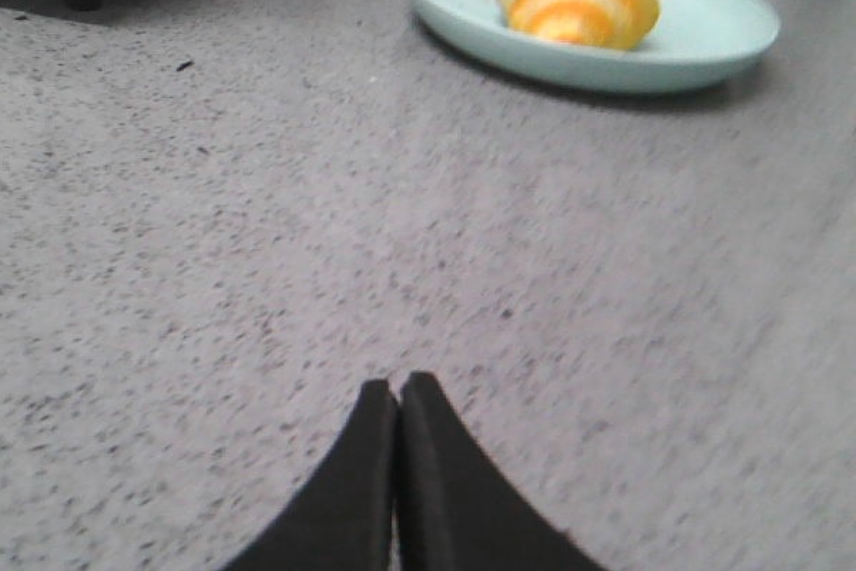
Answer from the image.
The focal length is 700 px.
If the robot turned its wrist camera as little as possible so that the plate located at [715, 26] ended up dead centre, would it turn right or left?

right

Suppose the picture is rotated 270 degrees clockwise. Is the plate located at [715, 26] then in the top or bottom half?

top

